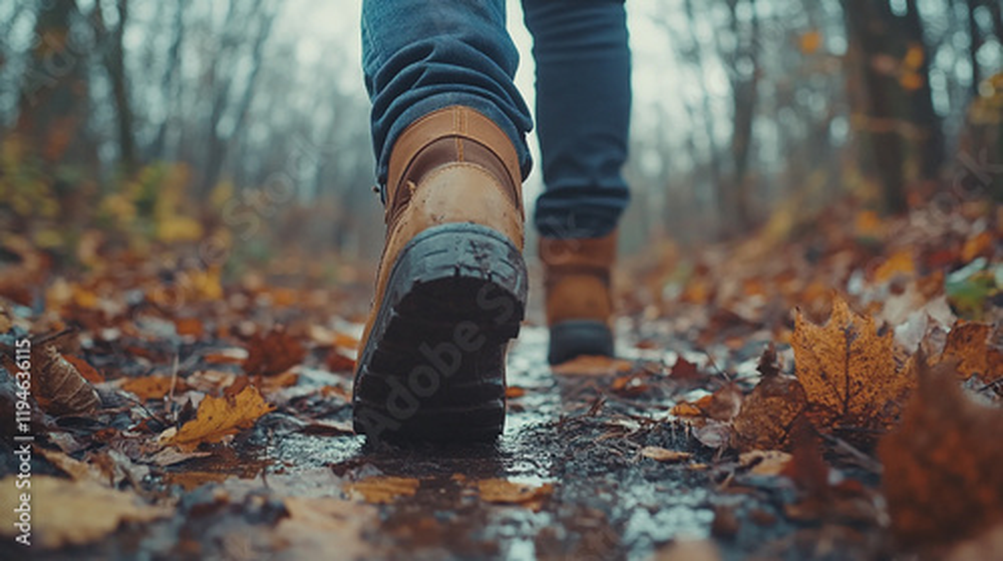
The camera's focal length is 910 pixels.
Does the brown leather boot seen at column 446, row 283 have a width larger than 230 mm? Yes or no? no
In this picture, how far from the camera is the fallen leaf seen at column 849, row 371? approx. 605 mm
